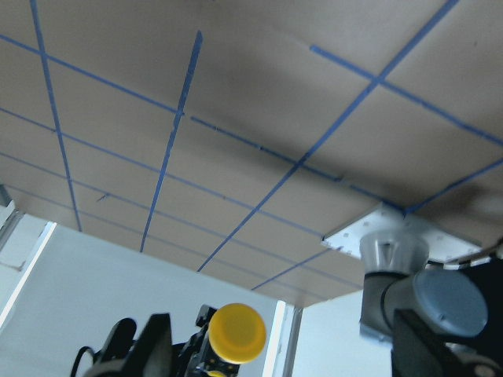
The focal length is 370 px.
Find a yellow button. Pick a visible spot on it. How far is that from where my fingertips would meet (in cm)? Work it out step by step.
Where the fingertips would meet: at (279, 320), depth ≈ 16.0 cm
Yellow button: at (236, 330), depth ≈ 30.0 cm
Ahead = object depth − fingertip depth = 30.0 − 16.0 = 14.0 cm
Right of the fingertips ≈ -2.5 cm
Down from the fingertips ≈ 5.9 cm
Distance = √(ahead² + right² + down²) = √(14.0² + (-2.5)² + 5.9²) = 15.4 cm
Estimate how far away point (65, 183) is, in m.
1.04
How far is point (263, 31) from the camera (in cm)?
46.9
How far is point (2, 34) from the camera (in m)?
0.59
